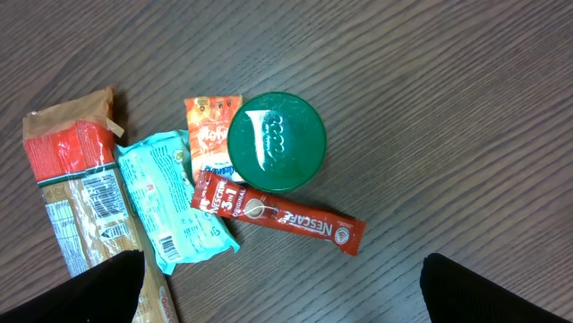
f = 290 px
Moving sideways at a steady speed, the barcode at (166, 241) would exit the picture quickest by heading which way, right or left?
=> Left.
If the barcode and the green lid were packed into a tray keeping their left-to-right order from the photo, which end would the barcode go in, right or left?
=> Left.
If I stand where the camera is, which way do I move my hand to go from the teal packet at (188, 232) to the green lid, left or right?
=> Right.
